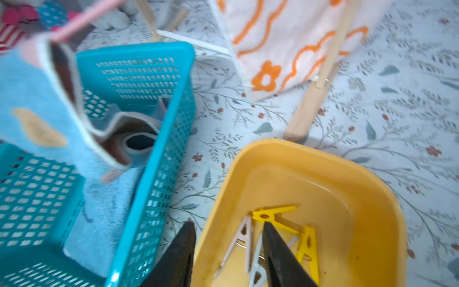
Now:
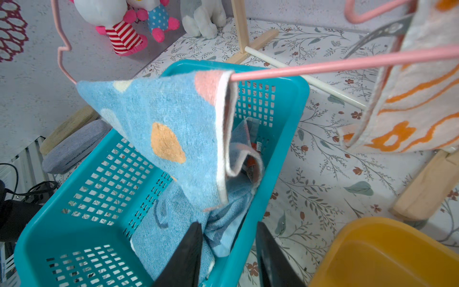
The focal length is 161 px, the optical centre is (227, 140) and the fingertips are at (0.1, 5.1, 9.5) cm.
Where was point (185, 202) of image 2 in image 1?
[106, 188]
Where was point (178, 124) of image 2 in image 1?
[35, 102]
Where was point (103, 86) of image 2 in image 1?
out of view
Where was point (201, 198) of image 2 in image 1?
[90, 168]
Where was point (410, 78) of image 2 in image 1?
[234, 18]
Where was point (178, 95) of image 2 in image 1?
[17, 71]
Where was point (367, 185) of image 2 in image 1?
[268, 124]
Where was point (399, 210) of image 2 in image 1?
[288, 134]
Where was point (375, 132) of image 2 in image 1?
[248, 75]
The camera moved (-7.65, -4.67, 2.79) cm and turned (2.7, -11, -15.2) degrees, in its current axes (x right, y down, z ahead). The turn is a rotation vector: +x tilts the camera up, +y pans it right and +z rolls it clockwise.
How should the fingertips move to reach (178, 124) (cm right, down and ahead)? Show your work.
In image 1: (35, 102)
Lens distortion: small
With the camera's turn undone = (35, 102) rotated by (-2.7, 11, 15.2) degrees = (110, 79)
Shift in x = 110 − 178 = -68 px
Pixels from centre = 110 − 227 = -117 px
Depth = (focal length × move right − pixels from centre × move ahead) / shift = (161 × (-7.65) − (-117) × 2.79) / (-68) = (-1231.65 − (-326.43)) / (-68) = -905.22 / (-68) = 13.3 cm
Right of the camera = (x − centre x) × depth / focal length = (178 − 227) × 13.3 / 161 = -4.0 cm
Down from the camera = (y − centre y) × depth / focal length = (124 − 140) × 13.3 / 161 = -1.3 cm
Offset = (right, down, depth) − fingertips = (-4.0, -1.3, 13.3) − (0.1, 5.1, 9.5) = (-4.1, -6.4, 3.8) cm
Between the fingers? no
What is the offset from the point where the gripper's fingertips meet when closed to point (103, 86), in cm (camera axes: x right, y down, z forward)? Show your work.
In image 1: out of view, so can't triangulate
Estimated depth ≈ 19.5 cm
Right of the camera ≈ -15.1 cm
Down from the camera ≈ -6.1 cm
Offset = (right, down, depth) − fingertips = (-15.1, -6.1, 19.5) − (0.1, 5.1, 9.5) = (-15.2, -11.2, 10.0) cm
Between the fingers? no
